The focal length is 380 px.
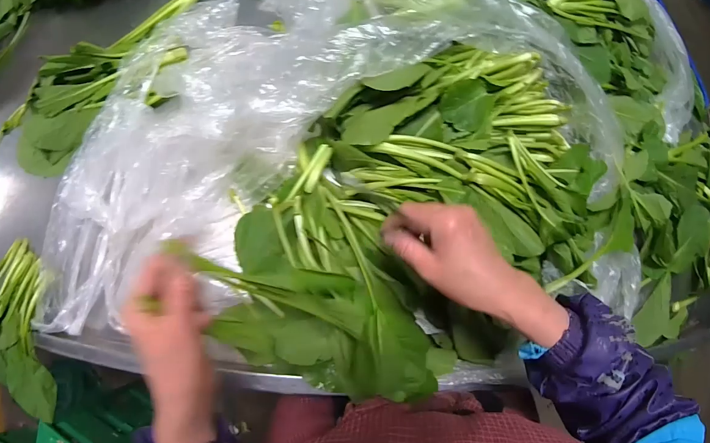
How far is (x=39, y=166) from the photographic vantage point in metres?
0.424

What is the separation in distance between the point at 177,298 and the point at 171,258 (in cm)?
2.9

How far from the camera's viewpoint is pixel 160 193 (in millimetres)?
386

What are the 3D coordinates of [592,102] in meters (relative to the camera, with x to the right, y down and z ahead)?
(0.314, -0.151, 0.402)

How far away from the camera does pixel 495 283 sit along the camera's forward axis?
0.271 metres

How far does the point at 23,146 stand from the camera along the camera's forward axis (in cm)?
39.2

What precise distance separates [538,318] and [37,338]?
0.600 m

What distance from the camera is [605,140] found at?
1.365 ft

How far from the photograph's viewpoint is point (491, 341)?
0.391m

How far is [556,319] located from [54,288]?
0.570 m

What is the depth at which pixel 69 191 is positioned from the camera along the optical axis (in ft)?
1.252

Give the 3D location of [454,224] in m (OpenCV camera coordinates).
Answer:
(0.076, 0.002, 0.280)

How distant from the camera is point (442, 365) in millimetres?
400

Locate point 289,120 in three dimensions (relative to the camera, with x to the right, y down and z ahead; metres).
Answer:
(-0.071, -0.112, 0.403)

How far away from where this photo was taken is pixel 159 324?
9.05 inches
